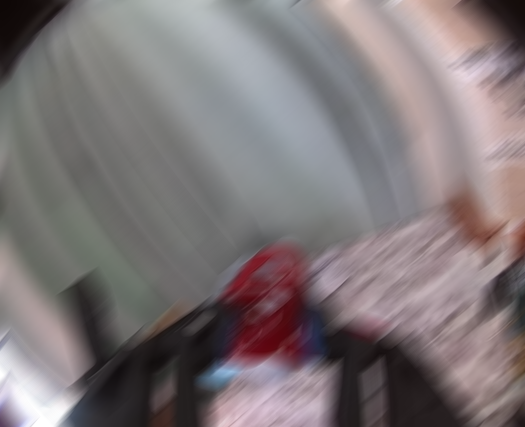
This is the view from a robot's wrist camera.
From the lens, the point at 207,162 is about forty-four centimetres away.
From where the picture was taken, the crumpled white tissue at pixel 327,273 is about forty-six centimetres away.
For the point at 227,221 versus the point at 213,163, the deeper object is the point at 227,221.
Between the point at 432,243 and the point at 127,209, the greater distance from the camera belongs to the point at 127,209.
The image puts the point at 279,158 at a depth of forty-four centimetres.
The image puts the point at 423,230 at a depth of forty centimetres.
